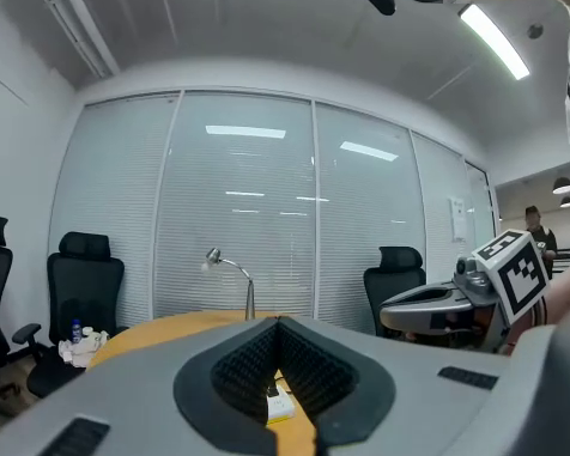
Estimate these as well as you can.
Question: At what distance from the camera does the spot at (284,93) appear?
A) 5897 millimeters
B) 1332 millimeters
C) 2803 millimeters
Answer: B) 1332 millimeters

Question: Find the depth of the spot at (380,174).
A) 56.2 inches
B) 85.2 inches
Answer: A) 56.2 inches

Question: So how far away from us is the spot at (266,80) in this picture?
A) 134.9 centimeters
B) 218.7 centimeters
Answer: A) 134.9 centimeters

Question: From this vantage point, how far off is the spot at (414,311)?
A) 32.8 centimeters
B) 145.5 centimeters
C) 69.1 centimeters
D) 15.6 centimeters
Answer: D) 15.6 centimeters

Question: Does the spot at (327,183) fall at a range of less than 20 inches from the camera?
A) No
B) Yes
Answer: A) No

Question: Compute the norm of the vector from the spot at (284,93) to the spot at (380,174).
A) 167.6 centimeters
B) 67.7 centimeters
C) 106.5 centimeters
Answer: C) 106.5 centimeters

